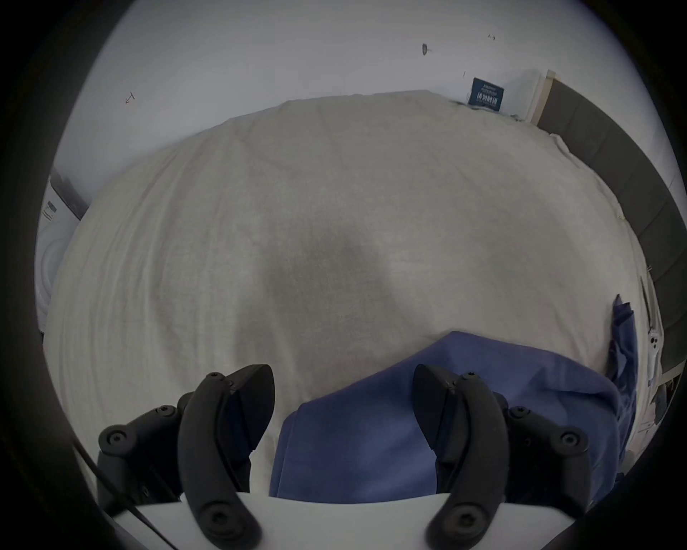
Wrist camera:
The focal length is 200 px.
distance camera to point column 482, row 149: 9.8 in
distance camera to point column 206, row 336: 4.9 in
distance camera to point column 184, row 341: 4.8 in
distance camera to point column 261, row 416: 3.3 in
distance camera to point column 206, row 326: 5.1 in
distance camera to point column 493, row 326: 4.9 in
